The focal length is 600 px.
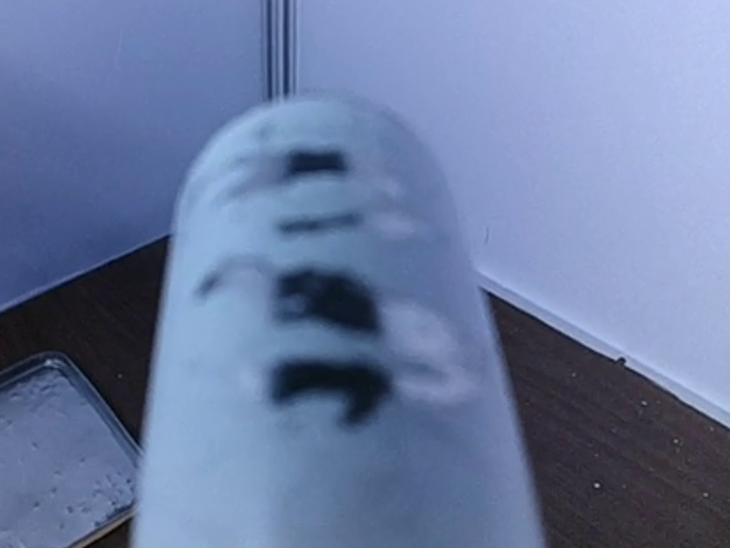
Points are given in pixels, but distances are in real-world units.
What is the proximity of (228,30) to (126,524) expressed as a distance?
1.734 feet

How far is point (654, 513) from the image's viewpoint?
39.6 cm

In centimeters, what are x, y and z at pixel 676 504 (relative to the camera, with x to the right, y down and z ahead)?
(24.1, 18.2, 40.2)

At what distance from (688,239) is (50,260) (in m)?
0.629

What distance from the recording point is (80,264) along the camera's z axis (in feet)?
2.043

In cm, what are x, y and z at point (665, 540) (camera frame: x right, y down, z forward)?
(22.2, 19.9, 37.7)

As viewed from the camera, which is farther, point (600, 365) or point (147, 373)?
point (600, 365)

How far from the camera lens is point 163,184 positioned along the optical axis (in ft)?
2.191

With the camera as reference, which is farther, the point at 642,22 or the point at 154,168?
the point at 154,168

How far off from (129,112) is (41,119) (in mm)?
103

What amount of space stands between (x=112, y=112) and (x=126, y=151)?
0.051 meters

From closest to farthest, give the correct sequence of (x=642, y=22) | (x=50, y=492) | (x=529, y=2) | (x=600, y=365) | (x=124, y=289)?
(x=50, y=492)
(x=642, y=22)
(x=529, y=2)
(x=600, y=365)
(x=124, y=289)

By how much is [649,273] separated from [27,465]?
21.12 inches

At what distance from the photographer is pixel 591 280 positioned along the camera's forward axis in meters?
0.544

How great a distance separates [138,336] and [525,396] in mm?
340

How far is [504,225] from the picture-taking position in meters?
0.590

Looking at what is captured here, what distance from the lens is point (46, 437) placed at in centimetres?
40.9

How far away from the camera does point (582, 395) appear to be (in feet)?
1.611

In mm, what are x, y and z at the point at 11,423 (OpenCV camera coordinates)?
(-279, 125, 412)

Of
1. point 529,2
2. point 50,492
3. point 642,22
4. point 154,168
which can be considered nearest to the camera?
point 50,492

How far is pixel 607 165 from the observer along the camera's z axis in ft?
1.597

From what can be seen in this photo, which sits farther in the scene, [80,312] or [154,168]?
[154,168]

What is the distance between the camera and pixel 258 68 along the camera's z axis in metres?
0.696
